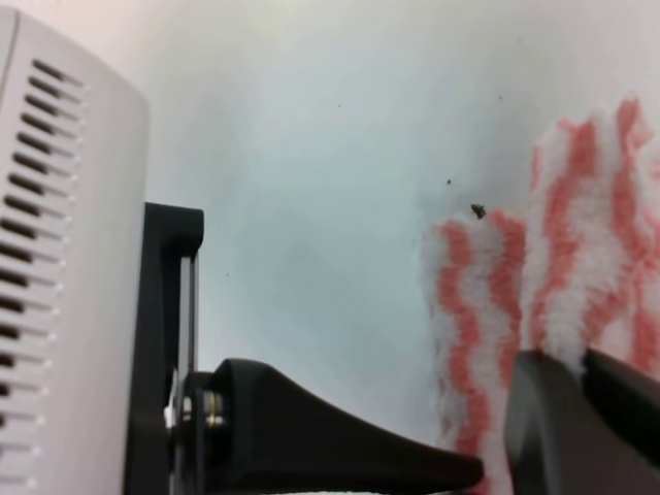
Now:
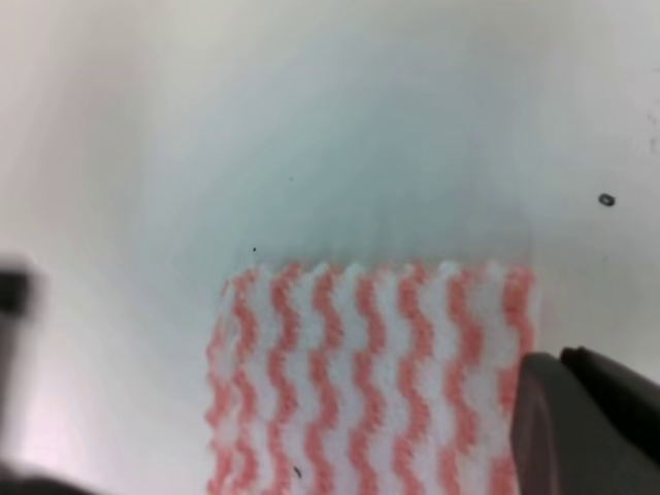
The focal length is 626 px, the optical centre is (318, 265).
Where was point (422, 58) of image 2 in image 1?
out of view
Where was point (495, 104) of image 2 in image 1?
out of view
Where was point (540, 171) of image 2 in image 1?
out of view
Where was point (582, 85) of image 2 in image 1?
out of view
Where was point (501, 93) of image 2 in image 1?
out of view
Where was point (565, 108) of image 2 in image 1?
out of view
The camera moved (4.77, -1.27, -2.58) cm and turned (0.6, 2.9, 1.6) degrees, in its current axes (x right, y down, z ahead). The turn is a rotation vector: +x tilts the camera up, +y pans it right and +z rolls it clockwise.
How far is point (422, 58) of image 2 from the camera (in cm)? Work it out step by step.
In image 1: out of view, so can't triangulate
Depth by eye ≈ 16.5 cm
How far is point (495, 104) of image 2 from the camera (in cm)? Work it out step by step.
In image 1: out of view, so can't triangulate
Depth by eye ≈ 15.9 cm
